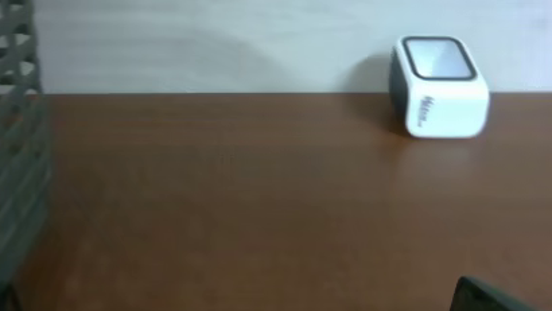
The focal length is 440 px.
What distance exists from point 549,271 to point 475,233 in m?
0.056

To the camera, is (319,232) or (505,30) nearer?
(319,232)

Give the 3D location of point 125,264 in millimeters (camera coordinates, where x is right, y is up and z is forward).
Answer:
(-117, -85, 333)

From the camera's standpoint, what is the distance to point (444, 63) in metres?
0.535

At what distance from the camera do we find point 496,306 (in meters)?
0.084

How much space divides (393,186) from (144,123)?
306 mm

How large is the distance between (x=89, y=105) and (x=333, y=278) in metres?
0.419

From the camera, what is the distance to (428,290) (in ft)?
1.068

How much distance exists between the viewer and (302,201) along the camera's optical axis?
411mm

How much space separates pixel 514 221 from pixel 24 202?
0.401 meters

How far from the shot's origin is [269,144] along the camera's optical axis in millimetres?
499

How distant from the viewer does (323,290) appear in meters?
0.321

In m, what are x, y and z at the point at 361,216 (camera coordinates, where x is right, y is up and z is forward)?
(0.075, -0.054, 0.396)

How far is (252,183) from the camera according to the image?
432 millimetres

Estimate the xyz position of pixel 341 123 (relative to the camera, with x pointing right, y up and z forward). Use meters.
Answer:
(0.079, 0.040, 0.548)

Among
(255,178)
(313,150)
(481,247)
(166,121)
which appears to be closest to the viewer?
(481,247)

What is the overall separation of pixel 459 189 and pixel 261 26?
1.076ft

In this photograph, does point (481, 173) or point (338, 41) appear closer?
point (481, 173)

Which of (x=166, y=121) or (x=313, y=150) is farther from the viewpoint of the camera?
(x=166, y=121)

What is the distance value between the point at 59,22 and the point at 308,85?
36.1 cm

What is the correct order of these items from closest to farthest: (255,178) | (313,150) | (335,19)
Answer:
(255,178), (313,150), (335,19)

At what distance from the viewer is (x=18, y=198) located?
0.293 metres

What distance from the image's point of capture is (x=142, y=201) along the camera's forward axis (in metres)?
0.403
